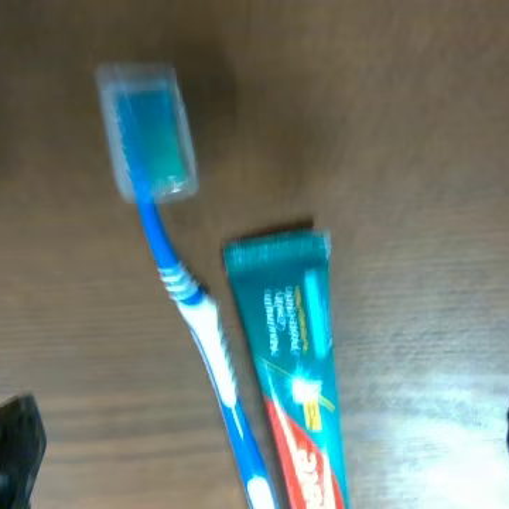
Numbering them 1 and 2 from the right in this photo, which gets number 1, the toothbrush near x=197, y=304 or the toothpaste tube near x=277, y=263?
Answer: the toothpaste tube
From the camera's view, which side of the toothpaste tube near x=277, y=263 faces away from the toothbrush near x=197, y=304, left or right, so a sideways reach there won't hit the toothbrush near x=197, y=304?
Answer: right
